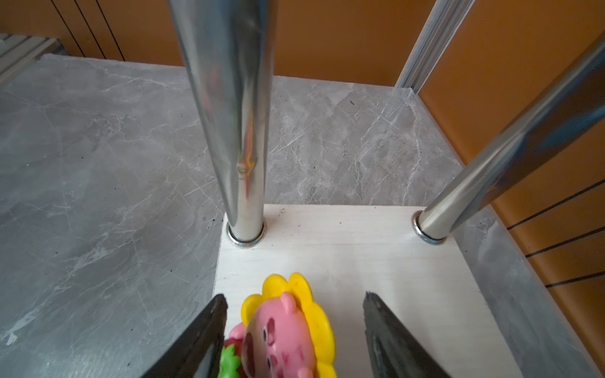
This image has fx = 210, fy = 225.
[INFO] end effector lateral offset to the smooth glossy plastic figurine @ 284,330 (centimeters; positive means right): -0.3
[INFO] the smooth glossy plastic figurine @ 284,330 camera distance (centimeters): 8.7
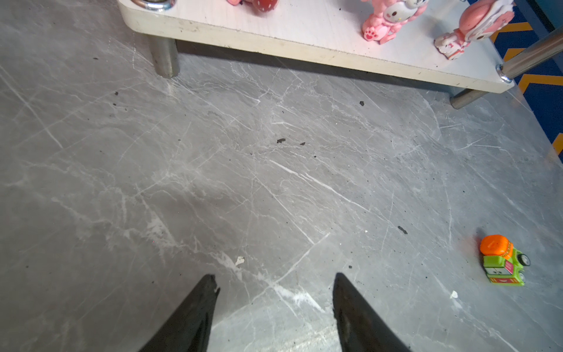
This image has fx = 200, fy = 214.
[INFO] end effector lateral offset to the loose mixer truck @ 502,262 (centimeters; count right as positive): 27.3
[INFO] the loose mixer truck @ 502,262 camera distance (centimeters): 23.4
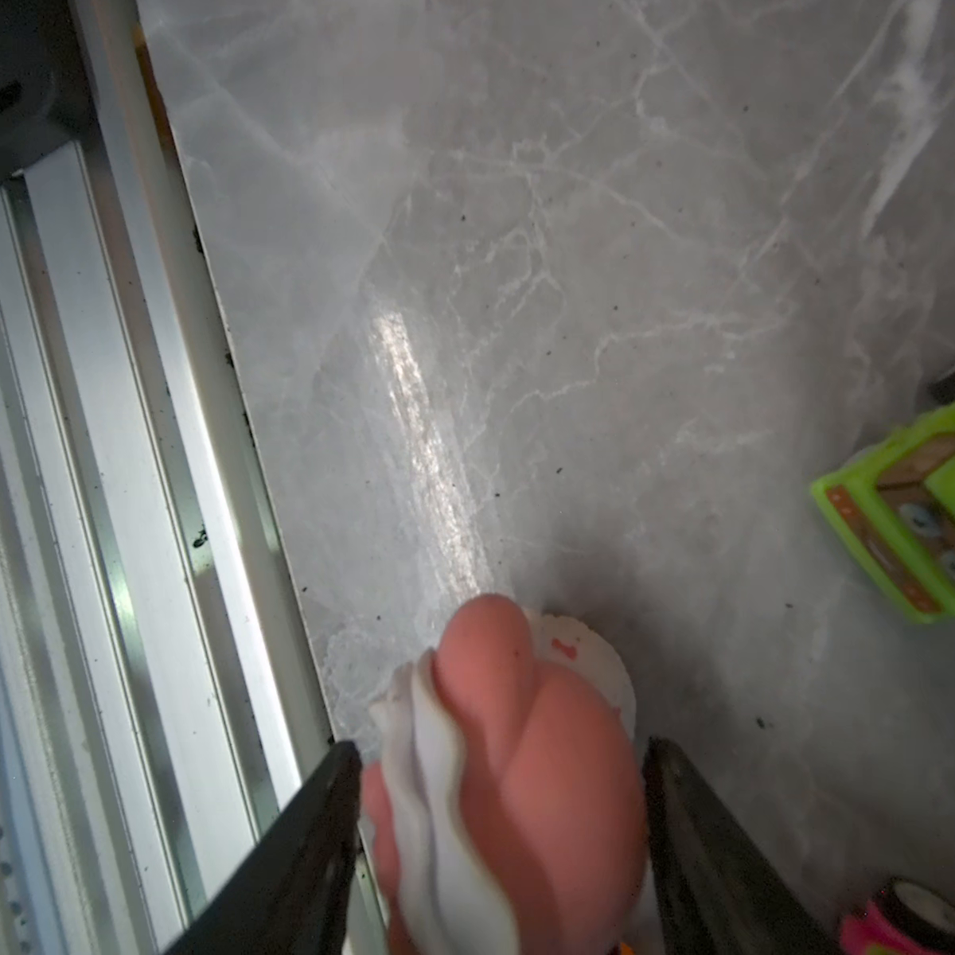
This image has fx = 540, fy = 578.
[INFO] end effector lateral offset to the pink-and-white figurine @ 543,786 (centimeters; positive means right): 0.7
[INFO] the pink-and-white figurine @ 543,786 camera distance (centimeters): 7.5
